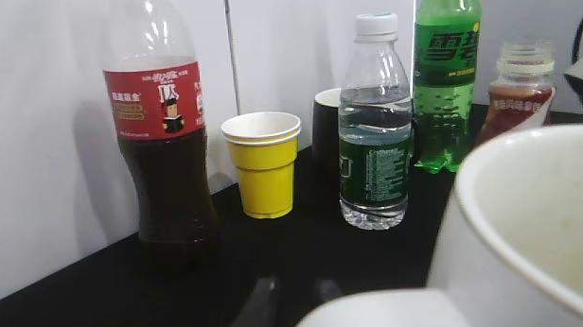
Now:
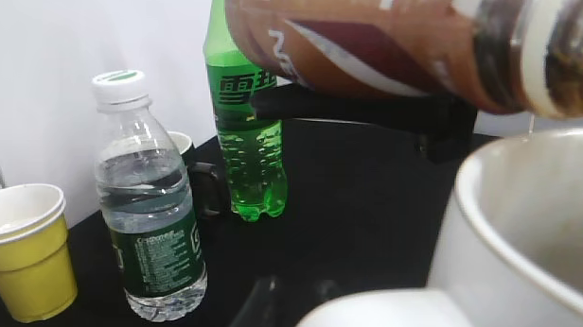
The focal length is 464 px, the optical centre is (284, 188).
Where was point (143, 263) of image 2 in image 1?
[369, 172]
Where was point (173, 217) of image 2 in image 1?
[398, 137]
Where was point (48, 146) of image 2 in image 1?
[268, 92]
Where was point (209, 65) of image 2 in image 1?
[419, 25]
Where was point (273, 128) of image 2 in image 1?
[469, 86]
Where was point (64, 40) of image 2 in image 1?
[291, 6]
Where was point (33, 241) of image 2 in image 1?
[279, 149]
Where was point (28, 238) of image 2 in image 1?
[277, 145]
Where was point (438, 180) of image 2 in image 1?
out of view
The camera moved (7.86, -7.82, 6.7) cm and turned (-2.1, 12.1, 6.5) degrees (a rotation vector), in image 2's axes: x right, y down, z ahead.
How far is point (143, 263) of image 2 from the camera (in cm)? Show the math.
Same point in image 1: (369, 172)
Lens distortion: small
Without the rotation = (369, 172) rotated by (2.1, -12.1, -6.5) degrees = (267, 151)
Shift in x = 267 - 143 = 124 px
Pixels from centre = 267 - 284 = -17 px
Depth = (focal length * move right - pixels from centre * move ahead) / shift = (464 * 7.86 - (-17) * 6.7) / 124 = (3647.04 - (-113.9)) / 124 = 3760.94 / 124 = 30.3 cm
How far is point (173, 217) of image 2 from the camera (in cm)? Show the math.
Same point in image 1: (398, 137)
Lens distortion: small
Without the rotation = (398, 137) rotated by (2.1, -12.1, -6.5) degrees = (291, 114)
Shift in x = 291 - 173 = 118 px
Pixels from centre = 291 - 284 = 7 px
Depth = (focal length * move right - pixels from centre * move ahead) / shift = (464 * 7.86 - 7 * 6.7) / 118 = (3647.04 - 46.9) / 118 = 3600.14 / 118 = 30.5 cm
